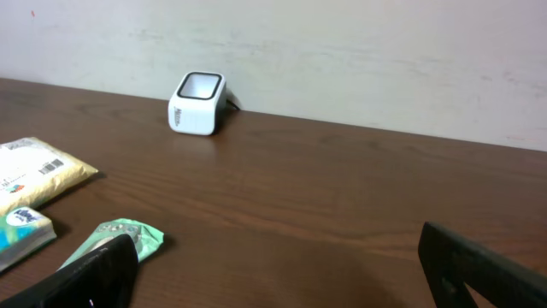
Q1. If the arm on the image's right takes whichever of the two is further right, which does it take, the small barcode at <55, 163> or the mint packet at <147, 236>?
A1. The mint packet.

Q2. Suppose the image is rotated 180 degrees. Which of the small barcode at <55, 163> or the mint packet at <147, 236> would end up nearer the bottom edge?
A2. The small barcode.

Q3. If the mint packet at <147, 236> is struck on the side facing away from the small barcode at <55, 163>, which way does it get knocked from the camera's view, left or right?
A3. Left.

